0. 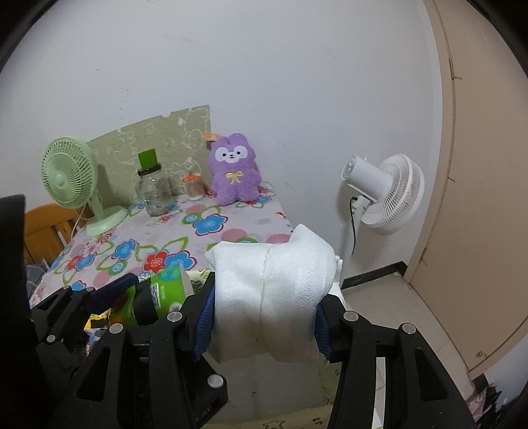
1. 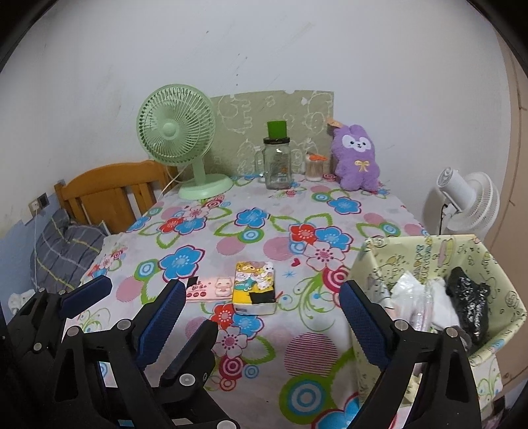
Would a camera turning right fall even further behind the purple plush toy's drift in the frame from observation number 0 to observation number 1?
no
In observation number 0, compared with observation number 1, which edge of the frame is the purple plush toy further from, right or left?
right
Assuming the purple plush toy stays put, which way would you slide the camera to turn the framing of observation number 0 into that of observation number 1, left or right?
left
